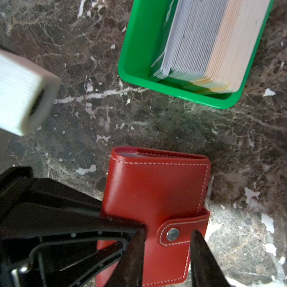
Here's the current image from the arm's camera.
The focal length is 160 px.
Question: Give the fingertip-relative position of the green tray at column 136, row 52, gripper frame.
Answer: left: 0.023 m, up: 0.092 m, forward: 0.094 m

Question: Please check if the fingers are aligned to the credit cards at column 210, row 37 within 0.051 m.
Answer: no

Question: How far is it, along the gripper's heading, from the fingertips to the credit cards at column 210, row 37?
Answer: 0.060 m

